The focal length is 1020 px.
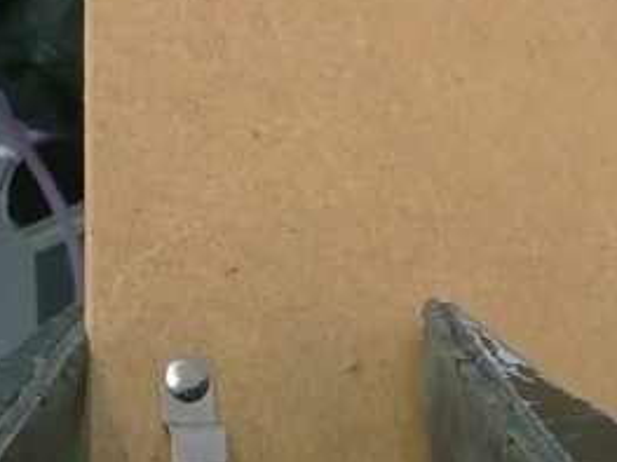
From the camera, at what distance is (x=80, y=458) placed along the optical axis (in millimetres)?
115

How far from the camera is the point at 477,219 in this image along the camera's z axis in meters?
0.17

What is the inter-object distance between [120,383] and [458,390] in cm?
4.1

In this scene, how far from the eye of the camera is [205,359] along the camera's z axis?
13.4 centimetres

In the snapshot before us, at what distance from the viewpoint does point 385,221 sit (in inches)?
6.23

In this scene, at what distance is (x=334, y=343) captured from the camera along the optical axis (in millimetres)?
144

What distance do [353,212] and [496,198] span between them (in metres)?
0.03

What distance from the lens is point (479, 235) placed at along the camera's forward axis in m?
0.17

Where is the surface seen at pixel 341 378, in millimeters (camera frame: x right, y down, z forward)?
(4, 20, 142)

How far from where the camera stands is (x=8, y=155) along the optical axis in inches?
25.57

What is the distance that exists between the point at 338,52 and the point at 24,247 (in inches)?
18.98

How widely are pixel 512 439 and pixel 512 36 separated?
0.12 m

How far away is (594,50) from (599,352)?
2.61 inches

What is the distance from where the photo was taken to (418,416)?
14.6 centimetres

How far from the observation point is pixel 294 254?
0.484 feet

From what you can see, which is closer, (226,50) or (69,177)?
(226,50)

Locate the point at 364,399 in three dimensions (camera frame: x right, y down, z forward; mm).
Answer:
(8, 23, 143)

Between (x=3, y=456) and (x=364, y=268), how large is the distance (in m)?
0.07

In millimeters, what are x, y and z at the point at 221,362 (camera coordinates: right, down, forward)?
(-11, 17, 135)
